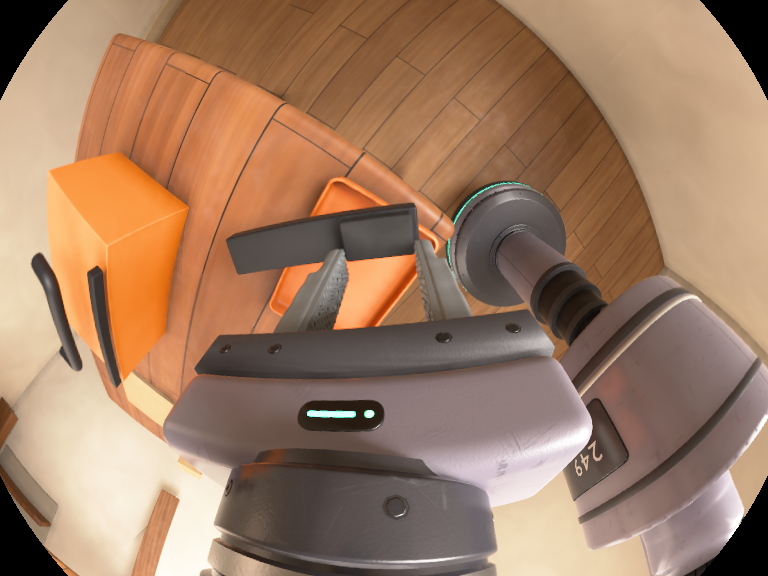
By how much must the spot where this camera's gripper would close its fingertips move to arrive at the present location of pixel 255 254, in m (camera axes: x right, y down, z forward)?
(-0.104, -0.007, 0.010)

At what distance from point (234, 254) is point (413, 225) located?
0.151 metres

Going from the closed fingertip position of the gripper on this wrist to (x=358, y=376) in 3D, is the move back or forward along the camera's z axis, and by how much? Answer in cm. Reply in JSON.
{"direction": "back", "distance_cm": 12.3}

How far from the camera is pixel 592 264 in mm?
1012

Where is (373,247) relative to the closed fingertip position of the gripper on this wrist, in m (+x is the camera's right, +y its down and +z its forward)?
(-0.005, -0.008, -0.007)

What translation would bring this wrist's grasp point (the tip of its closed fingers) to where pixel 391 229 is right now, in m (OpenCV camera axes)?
(0.007, -0.019, -0.013)

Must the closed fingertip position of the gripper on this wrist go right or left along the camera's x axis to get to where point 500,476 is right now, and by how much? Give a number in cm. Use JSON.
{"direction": "right", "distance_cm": 2.5}

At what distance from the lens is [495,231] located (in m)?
0.700

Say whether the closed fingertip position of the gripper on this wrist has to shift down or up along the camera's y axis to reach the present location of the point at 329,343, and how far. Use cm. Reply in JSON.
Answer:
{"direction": "down", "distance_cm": 3.6}

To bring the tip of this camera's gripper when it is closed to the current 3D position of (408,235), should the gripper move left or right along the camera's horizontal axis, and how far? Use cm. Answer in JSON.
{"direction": "right", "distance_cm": 1.9}

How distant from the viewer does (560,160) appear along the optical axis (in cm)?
79.9

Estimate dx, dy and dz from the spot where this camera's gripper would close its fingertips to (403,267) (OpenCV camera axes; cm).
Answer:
(2.3, -0.1, 8.7)

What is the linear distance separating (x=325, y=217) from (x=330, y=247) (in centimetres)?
2.3

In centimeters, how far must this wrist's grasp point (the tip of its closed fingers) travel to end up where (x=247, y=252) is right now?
11.2

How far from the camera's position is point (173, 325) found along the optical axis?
0.333 m

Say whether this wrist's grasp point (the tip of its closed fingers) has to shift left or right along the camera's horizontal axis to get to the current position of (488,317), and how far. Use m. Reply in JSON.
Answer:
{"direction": "right", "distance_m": 0.034}

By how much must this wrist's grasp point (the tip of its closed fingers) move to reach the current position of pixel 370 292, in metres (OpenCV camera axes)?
(-0.013, 0.025, 0.103)

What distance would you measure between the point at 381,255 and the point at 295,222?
0.072m

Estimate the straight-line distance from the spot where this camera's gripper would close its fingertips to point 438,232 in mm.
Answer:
98

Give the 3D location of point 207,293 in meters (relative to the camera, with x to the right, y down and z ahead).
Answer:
(-0.244, 0.008, 0.299)
